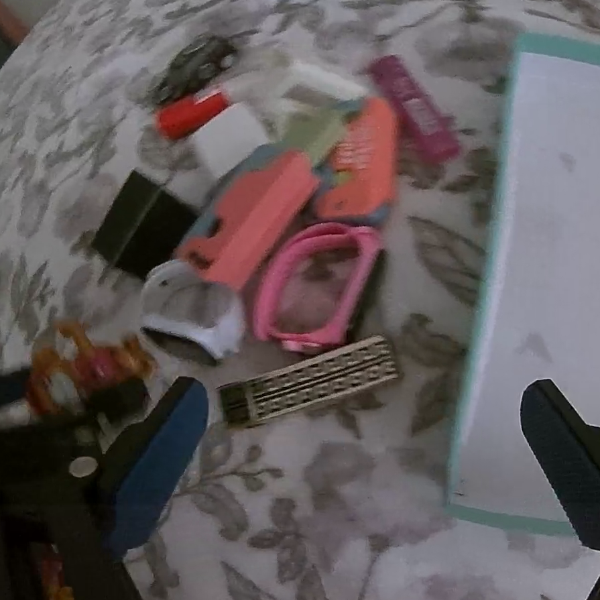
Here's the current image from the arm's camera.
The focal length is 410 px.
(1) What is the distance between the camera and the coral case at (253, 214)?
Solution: 16.7 centimetres
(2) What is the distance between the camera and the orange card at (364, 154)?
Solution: 19.0 centimetres
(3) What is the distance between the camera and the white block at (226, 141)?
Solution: 20.6 centimetres
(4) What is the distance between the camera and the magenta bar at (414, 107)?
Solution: 20.7 centimetres
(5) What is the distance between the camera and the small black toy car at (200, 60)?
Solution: 25.1 centimetres
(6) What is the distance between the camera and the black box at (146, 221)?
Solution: 19.1 centimetres
